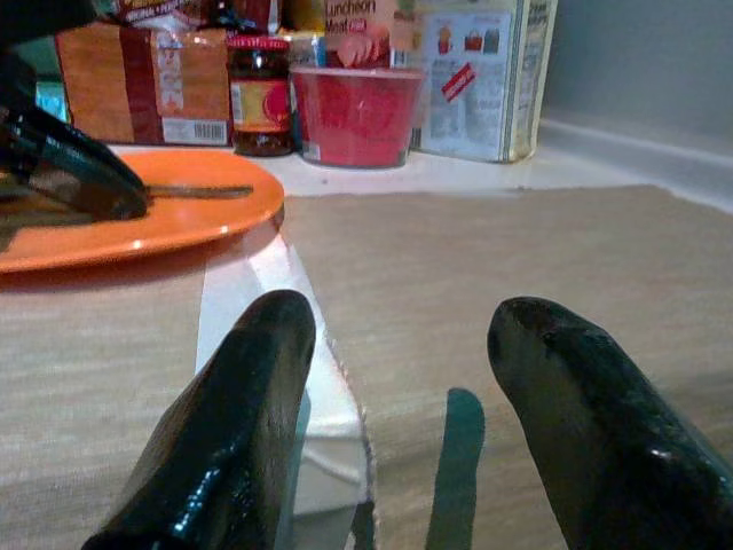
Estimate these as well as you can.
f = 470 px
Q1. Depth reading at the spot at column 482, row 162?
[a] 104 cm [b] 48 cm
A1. [b] 48 cm

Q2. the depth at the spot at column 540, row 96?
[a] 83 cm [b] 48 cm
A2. [b] 48 cm

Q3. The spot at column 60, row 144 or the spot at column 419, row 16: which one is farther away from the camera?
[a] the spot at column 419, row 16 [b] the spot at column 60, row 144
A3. [a] the spot at column 419, row 16

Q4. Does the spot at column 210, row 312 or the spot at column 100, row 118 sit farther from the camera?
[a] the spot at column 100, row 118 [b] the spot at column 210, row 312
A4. [a] the spot at column 100, row 118

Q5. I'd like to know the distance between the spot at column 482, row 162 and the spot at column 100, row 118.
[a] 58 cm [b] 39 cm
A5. [b] 39 cm

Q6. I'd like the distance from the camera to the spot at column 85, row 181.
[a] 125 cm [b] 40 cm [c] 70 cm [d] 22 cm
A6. [d] 22 cm

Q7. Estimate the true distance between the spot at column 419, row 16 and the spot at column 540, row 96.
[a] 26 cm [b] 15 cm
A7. [b] 15 cm

